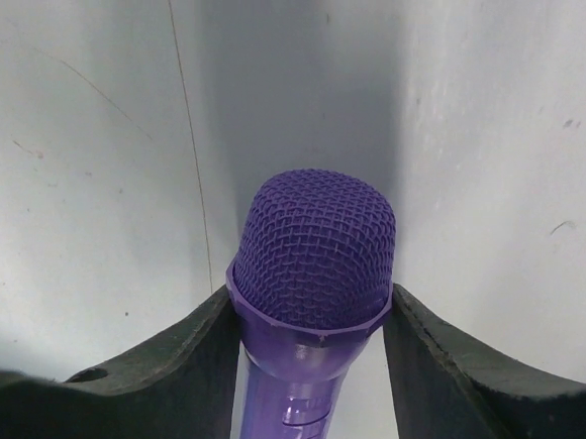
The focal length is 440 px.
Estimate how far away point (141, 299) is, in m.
0.173
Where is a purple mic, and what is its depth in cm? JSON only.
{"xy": [309, 271], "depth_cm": 11.2}
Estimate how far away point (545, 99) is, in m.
0.133
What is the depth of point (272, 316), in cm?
11.5
